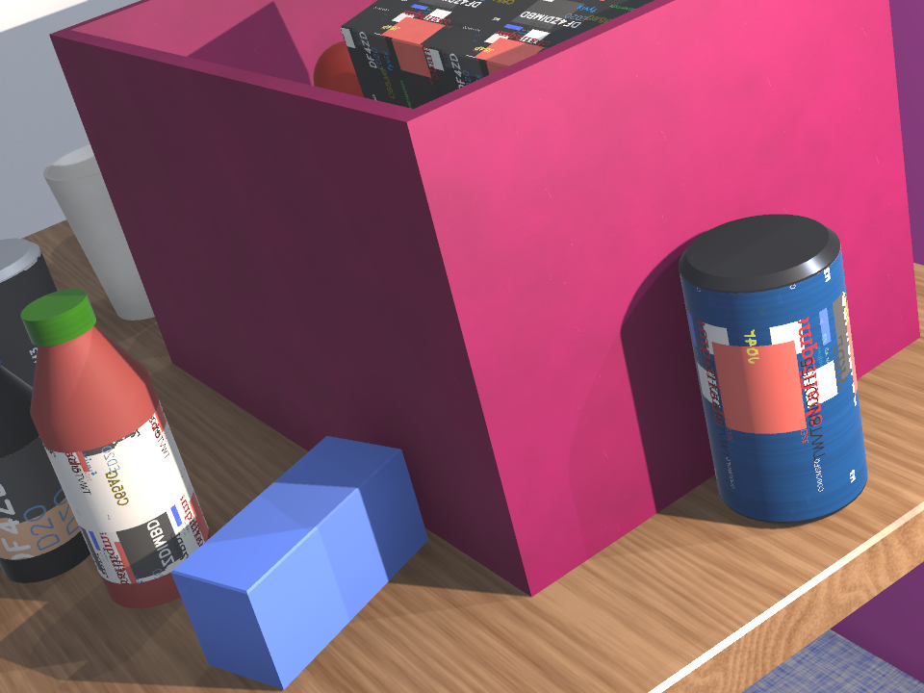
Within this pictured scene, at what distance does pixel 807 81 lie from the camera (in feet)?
2.04

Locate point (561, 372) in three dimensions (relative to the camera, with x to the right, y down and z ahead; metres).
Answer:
(0.041, 0.011, 0.583)

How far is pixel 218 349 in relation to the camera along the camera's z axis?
0.81 meters

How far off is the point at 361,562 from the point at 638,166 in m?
0.21

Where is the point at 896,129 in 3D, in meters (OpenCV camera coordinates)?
(0.206, -0.103, 0.666)

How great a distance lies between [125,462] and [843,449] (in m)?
0.32

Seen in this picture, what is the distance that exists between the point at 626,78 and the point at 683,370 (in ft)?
0.45

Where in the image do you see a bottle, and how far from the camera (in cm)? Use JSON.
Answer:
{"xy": [112, 451], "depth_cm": 62.9}

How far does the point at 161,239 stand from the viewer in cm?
80.5

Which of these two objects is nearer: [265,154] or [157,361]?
[265,154]

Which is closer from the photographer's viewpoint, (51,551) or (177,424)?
(51,551)

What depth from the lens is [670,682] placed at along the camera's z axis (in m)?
0.54

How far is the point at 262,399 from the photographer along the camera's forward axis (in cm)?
78.7

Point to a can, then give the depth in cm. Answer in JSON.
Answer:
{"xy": [776, 367], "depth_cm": 56.7}

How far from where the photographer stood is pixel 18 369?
78.4 cm

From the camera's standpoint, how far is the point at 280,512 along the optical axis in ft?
2.01

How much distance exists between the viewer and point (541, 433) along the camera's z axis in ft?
1.92

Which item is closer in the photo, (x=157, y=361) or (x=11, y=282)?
(x=11, y=282)

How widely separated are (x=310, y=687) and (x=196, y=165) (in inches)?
10.63
